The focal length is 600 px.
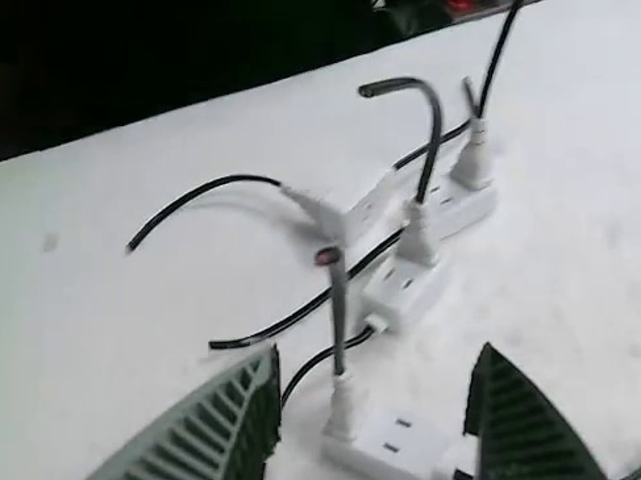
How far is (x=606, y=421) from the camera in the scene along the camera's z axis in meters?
0.24

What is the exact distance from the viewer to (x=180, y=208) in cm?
33.8

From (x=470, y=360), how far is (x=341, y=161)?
5.29 inches

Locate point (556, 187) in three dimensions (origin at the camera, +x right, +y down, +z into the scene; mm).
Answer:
(120, -27, 310)

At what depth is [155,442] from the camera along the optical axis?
0.320 feet

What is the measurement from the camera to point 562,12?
0.39 m

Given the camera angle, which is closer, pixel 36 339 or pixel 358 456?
pixel 358 456

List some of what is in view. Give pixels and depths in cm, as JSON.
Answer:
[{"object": "small outlet", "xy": [399, 443], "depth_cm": 23.6}]

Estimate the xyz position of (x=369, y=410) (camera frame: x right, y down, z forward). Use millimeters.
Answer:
(20, 71, 250)

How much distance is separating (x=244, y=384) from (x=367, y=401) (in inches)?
5.95

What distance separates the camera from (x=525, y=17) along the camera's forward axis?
395 millimetres

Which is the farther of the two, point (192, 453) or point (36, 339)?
point (36, 339)

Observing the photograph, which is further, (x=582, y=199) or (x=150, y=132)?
(x=150, y=132)

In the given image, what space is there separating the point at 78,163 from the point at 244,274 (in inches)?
5.73

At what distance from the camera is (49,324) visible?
30.6 cm

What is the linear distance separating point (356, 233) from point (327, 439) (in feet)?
0.35

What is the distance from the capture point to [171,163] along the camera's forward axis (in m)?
0.36

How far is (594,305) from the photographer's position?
0.27 meters
